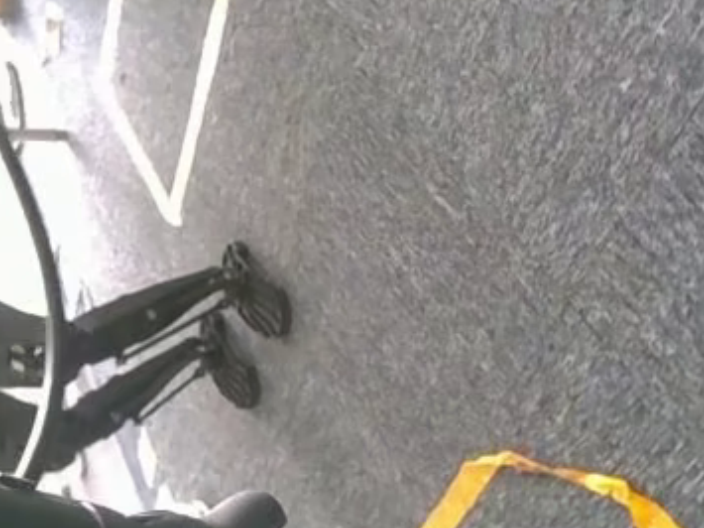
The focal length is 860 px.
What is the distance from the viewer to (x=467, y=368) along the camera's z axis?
1.117 meters

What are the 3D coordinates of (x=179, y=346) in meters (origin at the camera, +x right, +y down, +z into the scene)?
(-0.353, 0.171, 1.760)

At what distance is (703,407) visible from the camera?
0.800 m

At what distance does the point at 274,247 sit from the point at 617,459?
85.3cm

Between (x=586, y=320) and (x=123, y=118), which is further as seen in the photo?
(x=123, y=118)

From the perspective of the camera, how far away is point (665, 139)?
32.33 inches

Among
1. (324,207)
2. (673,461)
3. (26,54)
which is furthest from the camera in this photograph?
(26,54)

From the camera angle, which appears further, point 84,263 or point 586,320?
point 84,263

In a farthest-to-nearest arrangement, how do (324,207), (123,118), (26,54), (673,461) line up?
1. (26,54)
2. (123,118)
3. (324,207)
4. (673,461)

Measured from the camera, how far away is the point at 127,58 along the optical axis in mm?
2264

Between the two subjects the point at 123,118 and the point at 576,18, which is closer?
the point at 576,18

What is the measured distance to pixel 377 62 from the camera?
4.090 feet

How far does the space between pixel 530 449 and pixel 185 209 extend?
118.5cm

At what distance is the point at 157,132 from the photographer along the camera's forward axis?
2113 millimetres

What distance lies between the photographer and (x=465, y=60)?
1.076 m

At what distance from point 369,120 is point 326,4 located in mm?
215

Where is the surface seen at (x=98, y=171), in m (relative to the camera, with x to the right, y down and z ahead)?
(-0.754, -0.270, 2.603)

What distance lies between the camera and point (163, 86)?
2045 millimetres

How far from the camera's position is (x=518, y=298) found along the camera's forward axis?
1.020 meters

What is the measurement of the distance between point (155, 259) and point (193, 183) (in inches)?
14.10

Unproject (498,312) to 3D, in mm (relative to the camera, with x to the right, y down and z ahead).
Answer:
(182, 61, 1051)

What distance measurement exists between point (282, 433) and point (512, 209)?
796 mm

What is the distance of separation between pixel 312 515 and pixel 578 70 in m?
0.977
